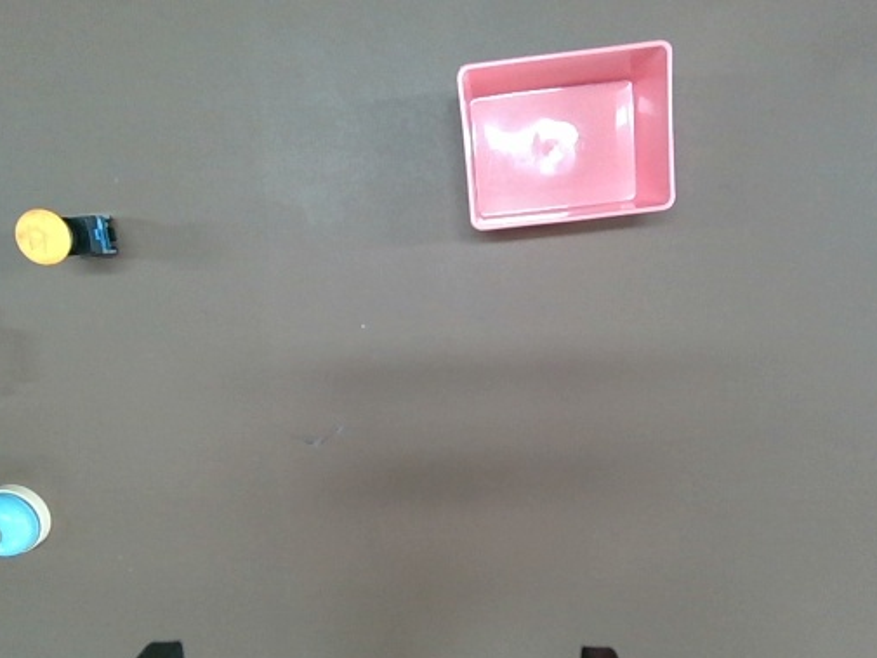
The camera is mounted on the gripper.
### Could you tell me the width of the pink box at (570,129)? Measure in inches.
approx. 6.0 inches

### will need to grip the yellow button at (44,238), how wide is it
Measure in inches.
approx. 1.5 inches

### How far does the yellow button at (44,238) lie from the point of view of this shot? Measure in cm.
approx. 47.9 centimetres

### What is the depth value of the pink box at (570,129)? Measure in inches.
approx. 20.5 inches

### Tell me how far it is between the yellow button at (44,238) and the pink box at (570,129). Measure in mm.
approx. 400 millimetres

